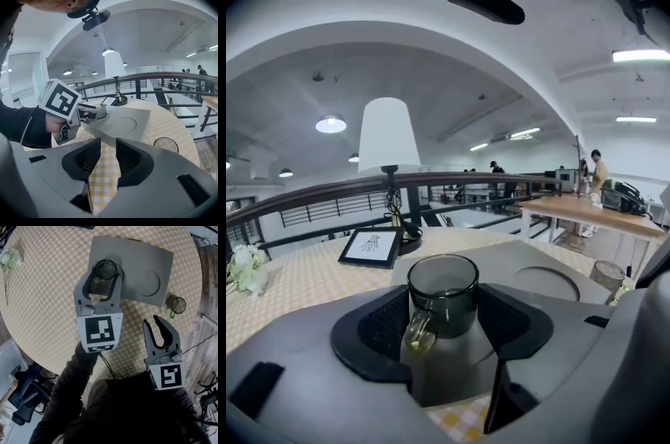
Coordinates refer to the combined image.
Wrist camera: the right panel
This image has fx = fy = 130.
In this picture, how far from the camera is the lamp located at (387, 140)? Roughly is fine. About 9 inches from the camera.
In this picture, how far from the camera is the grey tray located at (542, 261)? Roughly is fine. About 7 inches from the camera.
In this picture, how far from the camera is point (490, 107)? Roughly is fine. About 120 inches from the camera.
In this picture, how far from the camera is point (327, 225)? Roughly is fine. About 152 inches from the camera.
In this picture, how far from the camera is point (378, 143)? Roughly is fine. About 9 inches from the camera.
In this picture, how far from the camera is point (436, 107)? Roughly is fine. About 121 inches from the camera.
